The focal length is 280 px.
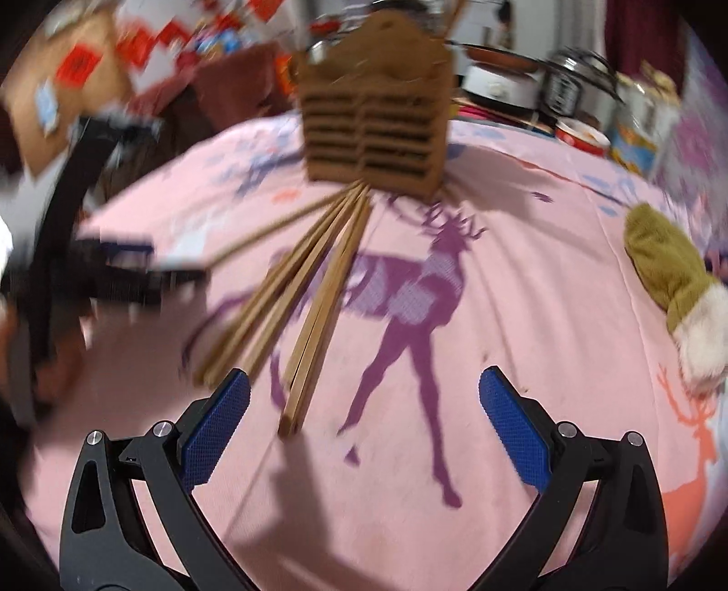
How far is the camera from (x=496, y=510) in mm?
85

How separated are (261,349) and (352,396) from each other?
0.058m

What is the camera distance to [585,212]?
0.241 m

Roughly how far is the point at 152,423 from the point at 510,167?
17.37 inches

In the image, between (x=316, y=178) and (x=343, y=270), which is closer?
(x=343, y=270)

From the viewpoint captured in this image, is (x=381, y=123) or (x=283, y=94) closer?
(x=381, y=123)

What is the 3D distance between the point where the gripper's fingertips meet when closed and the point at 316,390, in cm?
2.9

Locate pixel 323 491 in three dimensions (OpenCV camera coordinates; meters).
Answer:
(-0.018, 0.089, 0.099)

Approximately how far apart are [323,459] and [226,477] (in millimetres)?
50

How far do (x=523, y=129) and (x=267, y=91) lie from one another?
72.68 inches

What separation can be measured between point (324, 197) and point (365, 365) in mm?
183

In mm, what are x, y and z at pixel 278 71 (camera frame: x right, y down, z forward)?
(-629, -1608, 1508)

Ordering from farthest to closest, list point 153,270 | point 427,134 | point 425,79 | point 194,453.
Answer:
point 427,134
point 425,79
point 153,270
point 194,453

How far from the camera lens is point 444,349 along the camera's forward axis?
0.144 m

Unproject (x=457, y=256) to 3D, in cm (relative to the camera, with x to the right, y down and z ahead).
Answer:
(6.7, -2.5, 19.3)

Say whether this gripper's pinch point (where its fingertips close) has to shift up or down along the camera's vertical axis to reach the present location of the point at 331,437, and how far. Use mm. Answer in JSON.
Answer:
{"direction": "down", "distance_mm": 32}

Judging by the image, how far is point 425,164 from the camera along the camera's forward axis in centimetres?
22.9

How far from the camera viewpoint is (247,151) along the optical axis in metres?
0.400

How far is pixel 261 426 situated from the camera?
0.397 ft

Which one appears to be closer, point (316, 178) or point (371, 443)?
point (371, 443)

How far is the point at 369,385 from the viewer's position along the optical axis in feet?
0.442

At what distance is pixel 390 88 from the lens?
19.0 cm

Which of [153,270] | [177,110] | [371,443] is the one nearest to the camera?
[371,443]

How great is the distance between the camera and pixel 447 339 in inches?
5.84

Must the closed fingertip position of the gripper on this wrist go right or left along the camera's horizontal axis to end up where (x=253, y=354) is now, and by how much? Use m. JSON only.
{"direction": "left", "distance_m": 0.064}

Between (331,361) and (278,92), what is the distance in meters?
2.221

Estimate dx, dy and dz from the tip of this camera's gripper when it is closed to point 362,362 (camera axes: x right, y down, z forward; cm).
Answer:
(-0.2, 0.1, 1.4)
